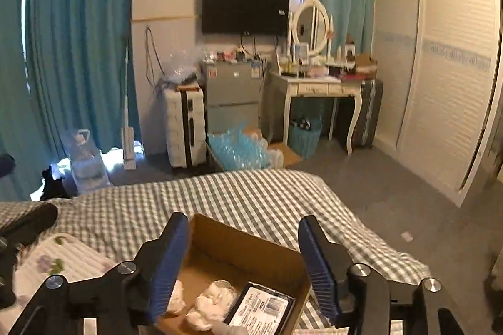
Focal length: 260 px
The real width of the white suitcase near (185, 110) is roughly 0.9 feet.
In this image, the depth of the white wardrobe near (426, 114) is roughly 5.8 feet.
